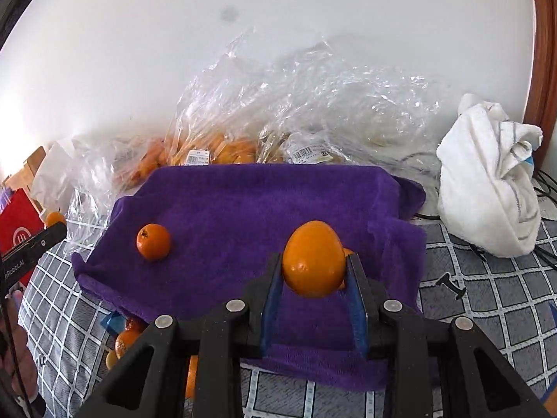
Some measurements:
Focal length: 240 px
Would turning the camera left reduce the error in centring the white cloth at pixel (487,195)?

no

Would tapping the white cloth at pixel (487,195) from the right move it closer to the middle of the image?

yes

